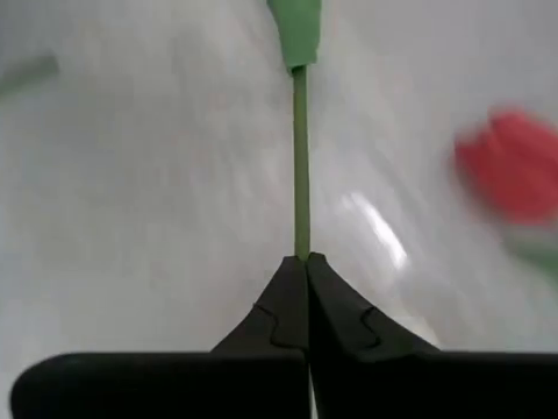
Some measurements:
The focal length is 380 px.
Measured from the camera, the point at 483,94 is 168 mm away.
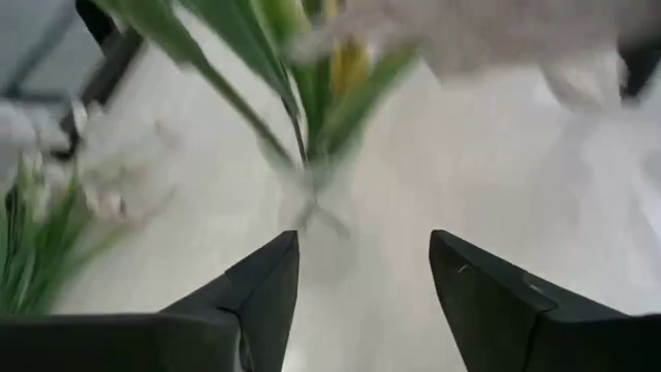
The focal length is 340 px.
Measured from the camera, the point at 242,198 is 283 mm away.
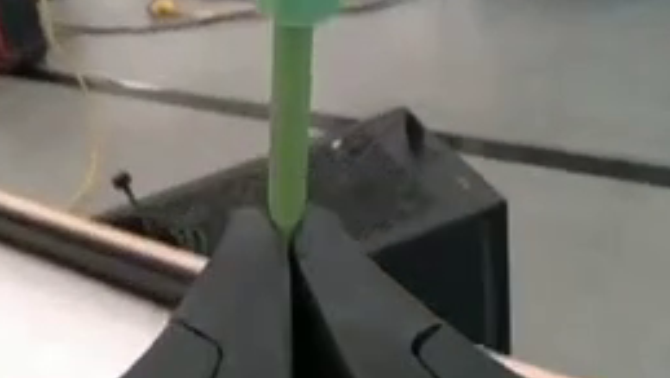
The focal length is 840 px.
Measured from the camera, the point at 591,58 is 2403 mm away.
